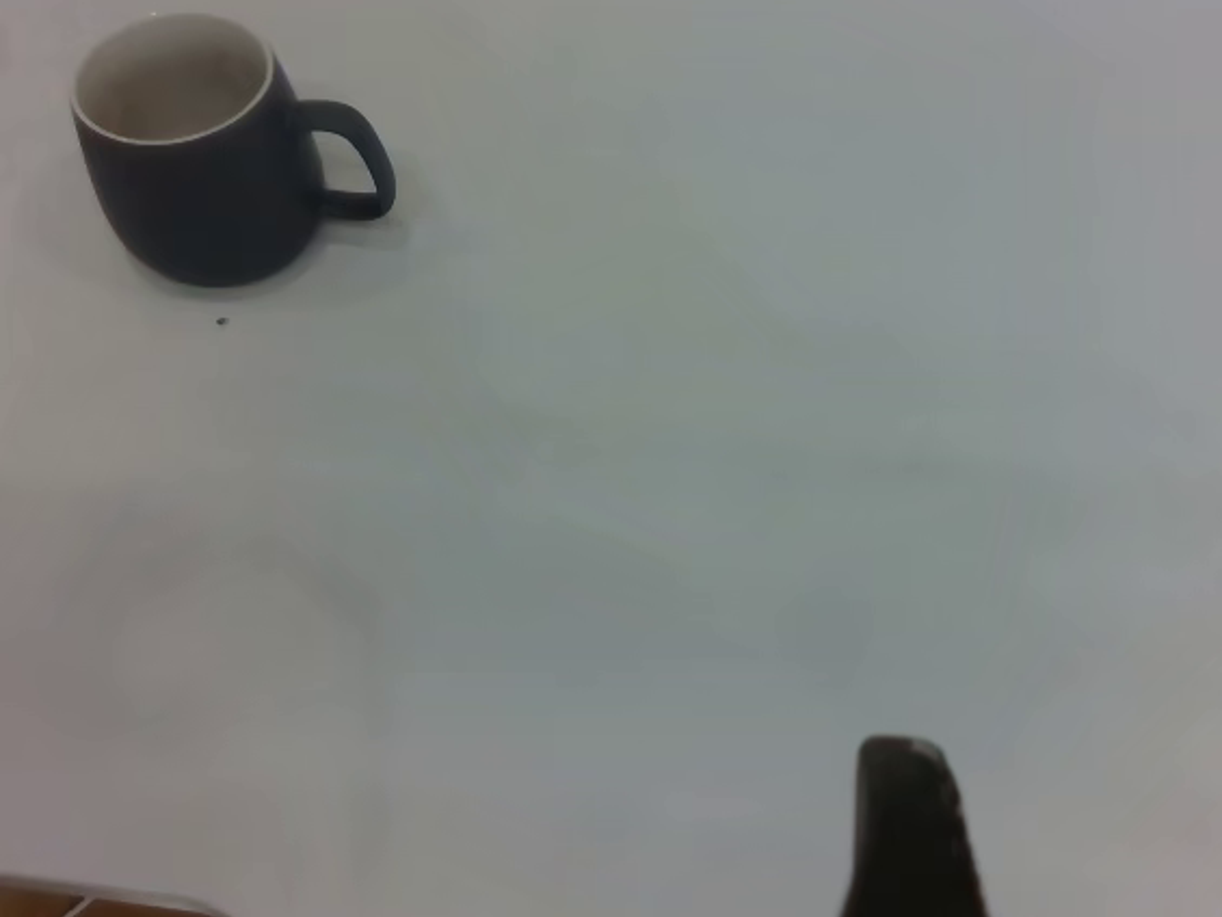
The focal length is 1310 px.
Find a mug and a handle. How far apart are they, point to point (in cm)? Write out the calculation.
Mug: pixel (195, 133), depth ≈ 55.2 cm
Handle: pixel (329, 117), depth ≈ 54.7 cm
Offset in the image plane ≈ 5.7 cm
Depth offset = 55.2 − 54.7 = 0.5 cm
Straight-line distance = √(offset in the image plane² + depth offset²) = √(5.7² + 0.5²) = 5.7 cm
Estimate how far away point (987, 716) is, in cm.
48.9
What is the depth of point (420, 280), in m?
0.592
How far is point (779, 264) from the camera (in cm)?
60.0
